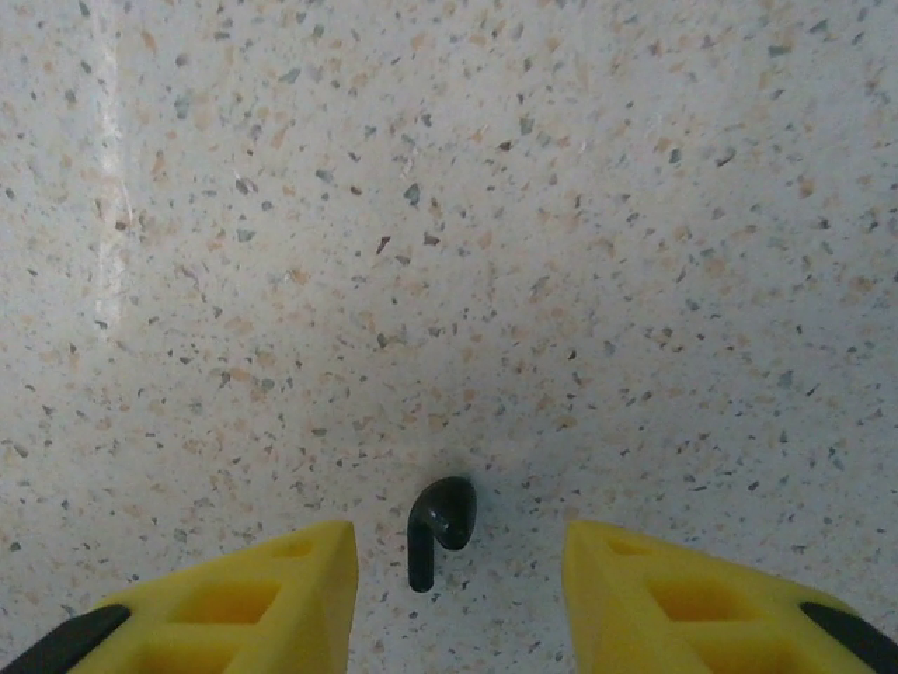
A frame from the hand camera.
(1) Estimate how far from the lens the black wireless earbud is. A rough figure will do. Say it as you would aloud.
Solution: twelve centimetres
